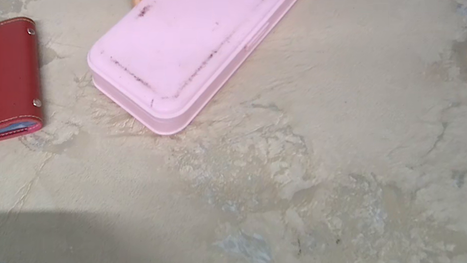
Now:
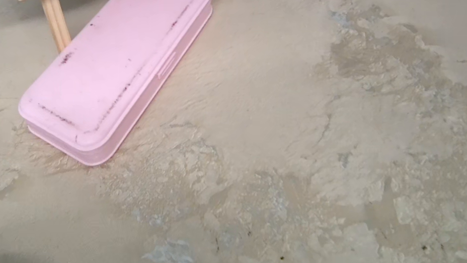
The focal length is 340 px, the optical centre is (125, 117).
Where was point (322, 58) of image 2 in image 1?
[441, 56]
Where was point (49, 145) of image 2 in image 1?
[115, 104]
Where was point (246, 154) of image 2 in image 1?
[340, 152]
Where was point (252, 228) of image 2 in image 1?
[341, 236]
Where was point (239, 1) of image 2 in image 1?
out of view
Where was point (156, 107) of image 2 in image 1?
[237, 81]
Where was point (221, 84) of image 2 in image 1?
[315, 67]
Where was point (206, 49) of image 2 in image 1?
[299, 24]
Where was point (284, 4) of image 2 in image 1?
out of view
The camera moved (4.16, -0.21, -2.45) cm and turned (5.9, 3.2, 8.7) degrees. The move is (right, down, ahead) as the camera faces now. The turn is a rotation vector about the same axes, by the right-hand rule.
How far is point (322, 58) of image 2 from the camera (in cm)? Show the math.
In image 1: (441, 56)
Lens distortion: small
Corrected for the turn = (441, 56) rotated by (-5.9, -3.2, -8.7) degrees = (393, 51)
Disparity in x = 393 - 322 = 71 px
Pixels from centre = 393 - 125 = 268 px
Depth = (focal length × move right - pixels from centre × move ahead) / disparity = (340 × 4.16 - 268 × (-2.45)) / 71 = (1414.4 - (-656.6)) / 71 = 2071 / 71 = 29.2 cm
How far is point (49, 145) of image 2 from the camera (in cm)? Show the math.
In image 1: (115, 104)
Lens distortion: small
Corrected for the turn = (115, 104) rotated by (-5.9, -3.2, -8.7) degrees = (97, 142)
Disparity in x = 97 - 49 = 48 px
Pixels from centre = 97 - 125 = -28 px
Depth = (focal length × move right - pixels from centre × move ahead) / disparity = (340 × 4.16 - (-28) × (-2.45)) / 48 = (1414.4 - 68.6) / 48 = 1345.8 / 48 = 28.0 cm
